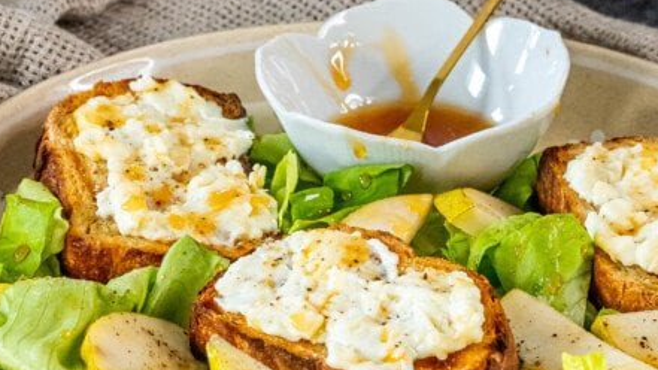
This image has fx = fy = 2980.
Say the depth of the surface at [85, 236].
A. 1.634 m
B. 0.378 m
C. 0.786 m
C
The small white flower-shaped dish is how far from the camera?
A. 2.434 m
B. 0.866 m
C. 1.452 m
B
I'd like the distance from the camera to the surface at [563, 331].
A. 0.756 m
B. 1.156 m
A
